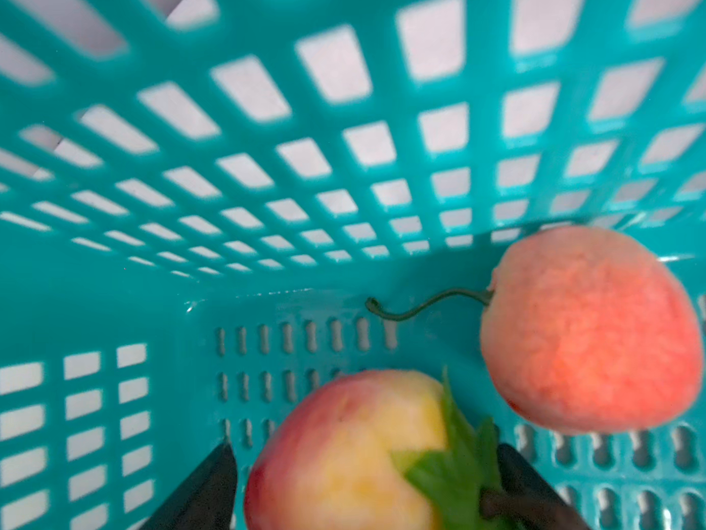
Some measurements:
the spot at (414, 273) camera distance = 100mm
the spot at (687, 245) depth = 79mm
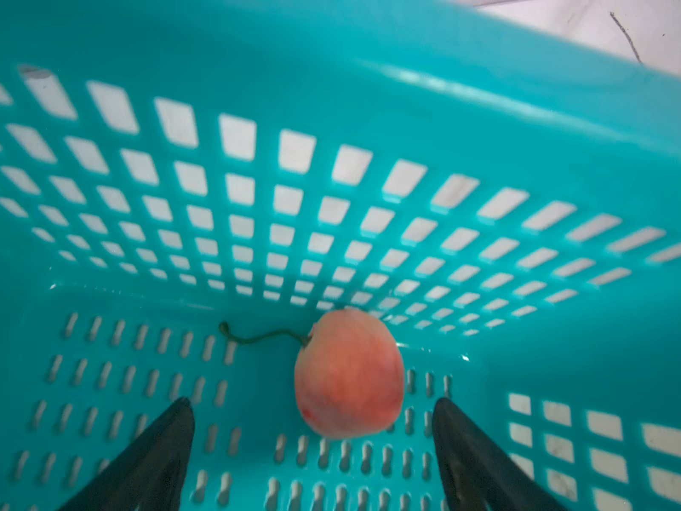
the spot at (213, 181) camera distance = 59mm
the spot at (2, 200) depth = 69mm
